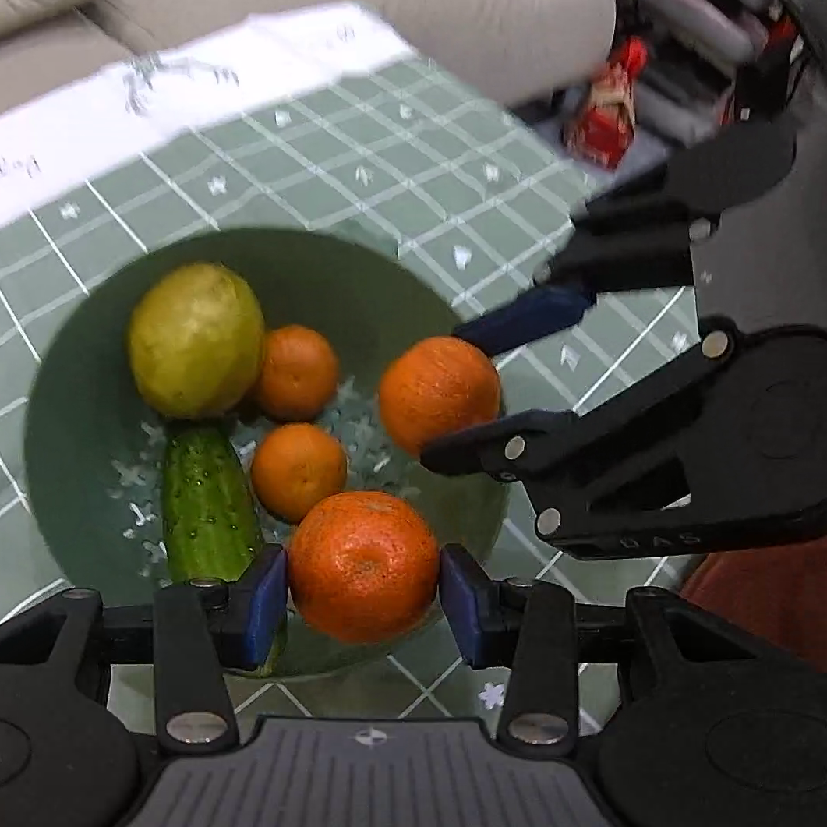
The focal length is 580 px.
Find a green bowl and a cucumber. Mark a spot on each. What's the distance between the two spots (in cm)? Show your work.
Green bowl: pixel (72, 399), depth ≈ 22.3 cm
Cucumber: pixel (208, 504), depth ≈ 20.9 cm
Difference across the image ≈ 7.7 cm
Depth difference = 22.3 - 20.9 = 1.4 cm
Total distance = √(difference across the image² + depth difference²) = √(7.7² + 1.4²) = 7.8 cm
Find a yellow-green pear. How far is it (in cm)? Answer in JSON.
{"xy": [196, 341], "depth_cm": 22.6}
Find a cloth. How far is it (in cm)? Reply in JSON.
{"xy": [407, 157], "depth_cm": 42.2}
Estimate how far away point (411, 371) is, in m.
0.199
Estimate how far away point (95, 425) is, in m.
0.240
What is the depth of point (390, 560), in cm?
13.7
